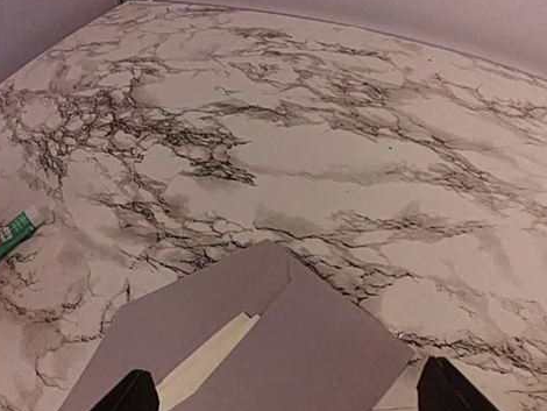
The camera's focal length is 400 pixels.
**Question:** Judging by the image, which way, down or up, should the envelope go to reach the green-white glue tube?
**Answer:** Up.

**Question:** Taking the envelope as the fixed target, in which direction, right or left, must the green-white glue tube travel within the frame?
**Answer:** Right.

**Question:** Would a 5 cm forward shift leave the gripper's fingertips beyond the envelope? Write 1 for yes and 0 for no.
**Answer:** 0

